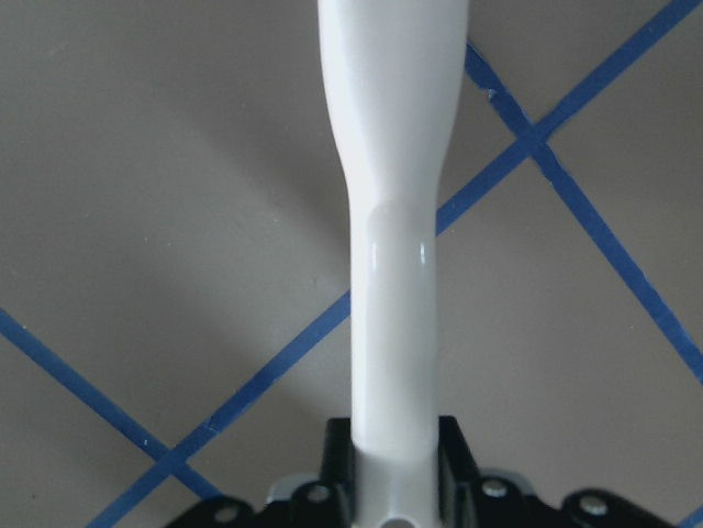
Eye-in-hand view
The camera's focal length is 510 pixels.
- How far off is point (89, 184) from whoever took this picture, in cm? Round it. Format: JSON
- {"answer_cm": 22}
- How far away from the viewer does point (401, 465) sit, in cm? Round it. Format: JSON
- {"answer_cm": 13}
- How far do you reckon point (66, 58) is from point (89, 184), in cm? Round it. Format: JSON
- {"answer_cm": 5}
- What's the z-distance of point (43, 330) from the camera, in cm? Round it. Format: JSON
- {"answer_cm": 24}
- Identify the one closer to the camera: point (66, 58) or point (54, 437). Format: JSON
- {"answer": "point (66, 58)"}
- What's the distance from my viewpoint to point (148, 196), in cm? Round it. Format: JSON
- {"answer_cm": 23}
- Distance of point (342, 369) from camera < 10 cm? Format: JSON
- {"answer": false}
